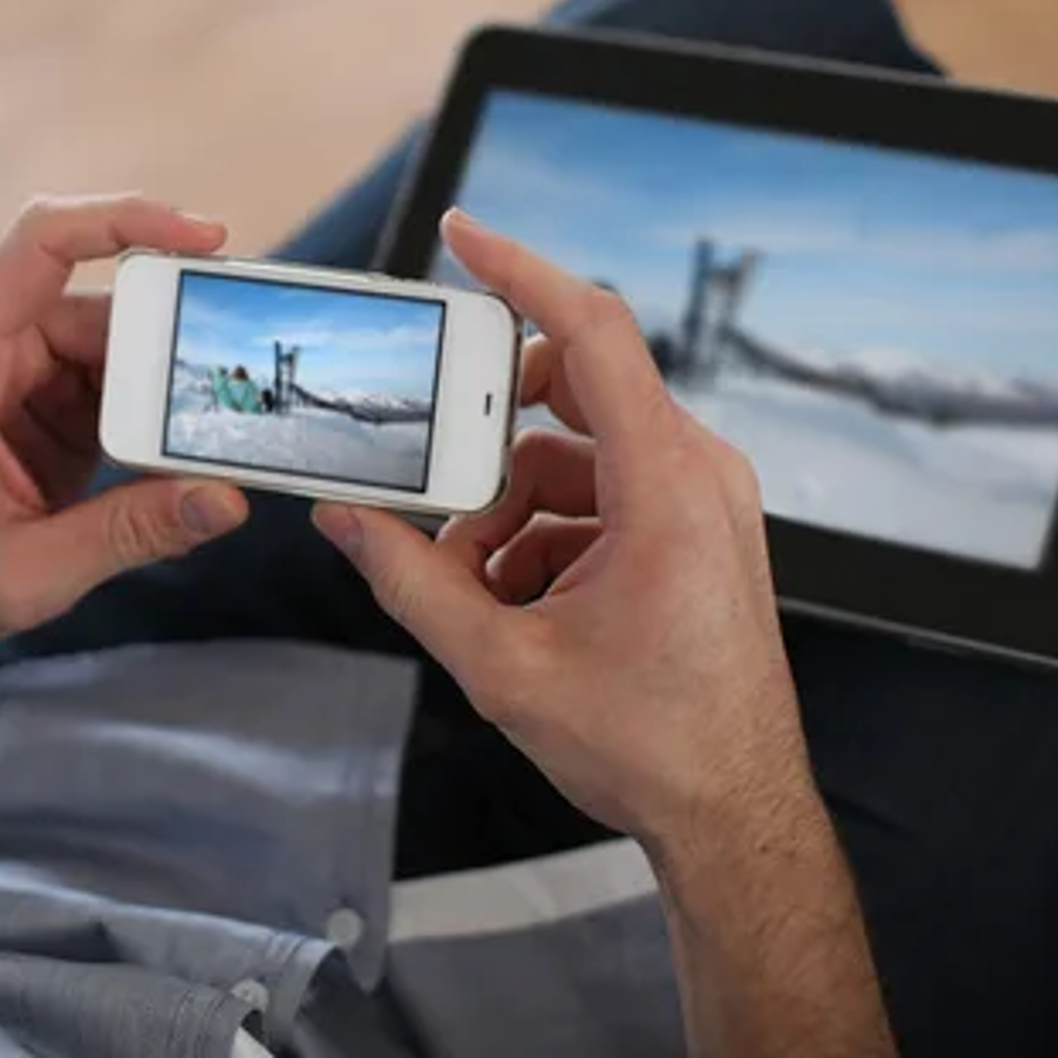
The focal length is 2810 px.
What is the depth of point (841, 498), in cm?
81.1
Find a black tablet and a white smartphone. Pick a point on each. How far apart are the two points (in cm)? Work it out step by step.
Black tablet: at (872, 304), depth ~ 83.3 cm
White smartphone: at (311, 382), depth ~ 74.7 cm
Difference across the image ~ 17.0 cm
Depth difference = 83.3 - 74.7 = 8.6 cm
Straight-line distance = sqrt(difference across the image**2 + depth difference**2) = sqrt(17.0**2 + 8.6**2) = 19.1 cm
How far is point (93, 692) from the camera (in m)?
0.837
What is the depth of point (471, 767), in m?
0.834
